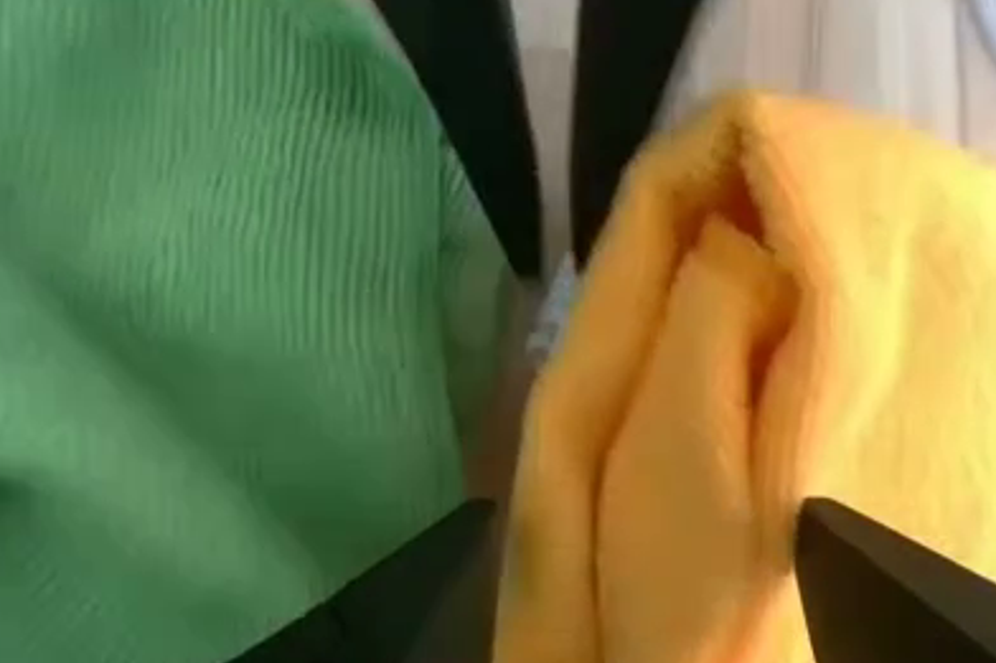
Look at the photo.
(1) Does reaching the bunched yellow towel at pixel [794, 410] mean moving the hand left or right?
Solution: right
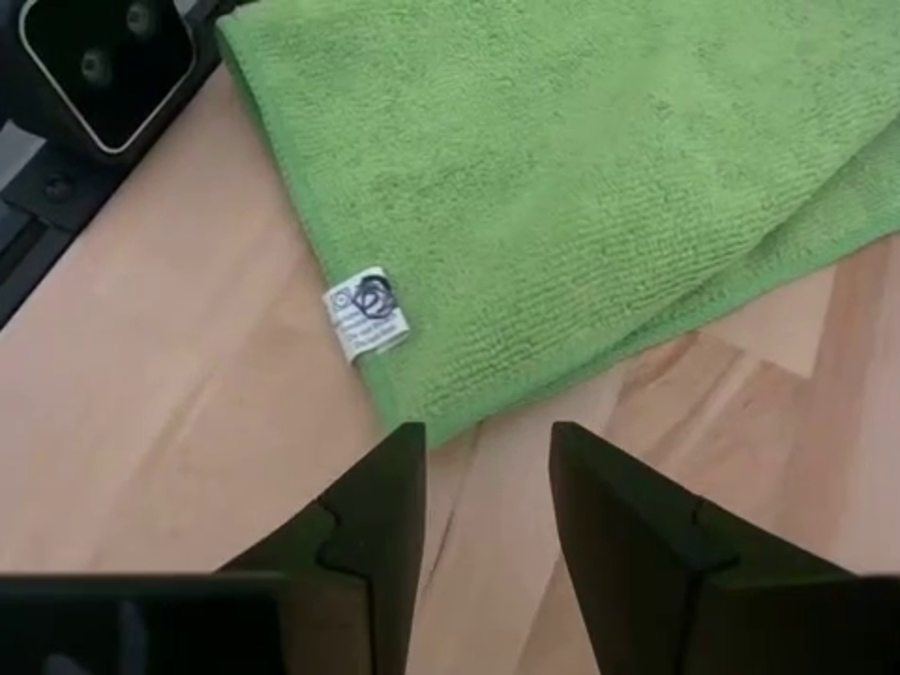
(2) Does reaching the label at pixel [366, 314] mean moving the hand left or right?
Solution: left
